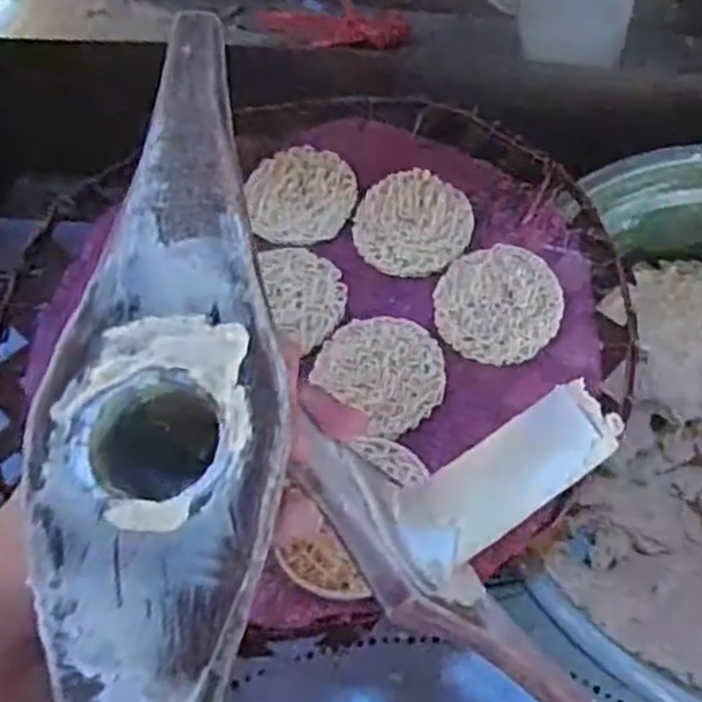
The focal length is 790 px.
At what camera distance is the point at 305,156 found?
0.56 m

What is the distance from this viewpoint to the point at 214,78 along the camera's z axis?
25.7cm

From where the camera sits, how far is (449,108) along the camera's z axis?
1.860 ft

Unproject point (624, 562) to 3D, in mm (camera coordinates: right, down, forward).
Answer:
(212, 161, 584)

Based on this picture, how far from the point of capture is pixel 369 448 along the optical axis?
0.45 meters

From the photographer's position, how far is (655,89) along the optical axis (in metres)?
0.71

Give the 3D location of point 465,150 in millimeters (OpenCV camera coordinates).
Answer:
(85, -145, 551)

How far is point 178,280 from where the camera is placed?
23.9 centimetres

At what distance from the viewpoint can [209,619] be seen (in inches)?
8.41

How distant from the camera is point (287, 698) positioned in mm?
604

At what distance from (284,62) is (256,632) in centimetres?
54.7

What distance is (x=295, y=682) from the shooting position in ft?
2.00

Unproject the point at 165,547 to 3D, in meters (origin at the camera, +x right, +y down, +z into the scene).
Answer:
(-0.045, 0.050, 0.219)

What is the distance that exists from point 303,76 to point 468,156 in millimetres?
287
